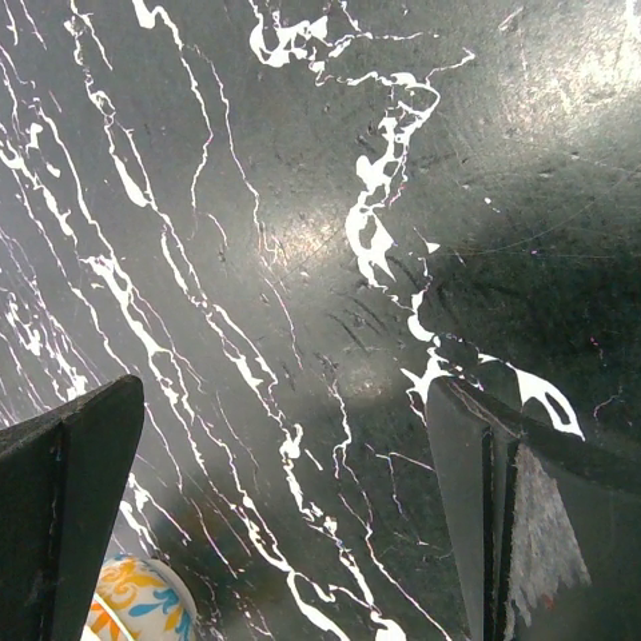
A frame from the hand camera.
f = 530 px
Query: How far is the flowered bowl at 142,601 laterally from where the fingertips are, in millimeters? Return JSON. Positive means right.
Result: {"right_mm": -94}
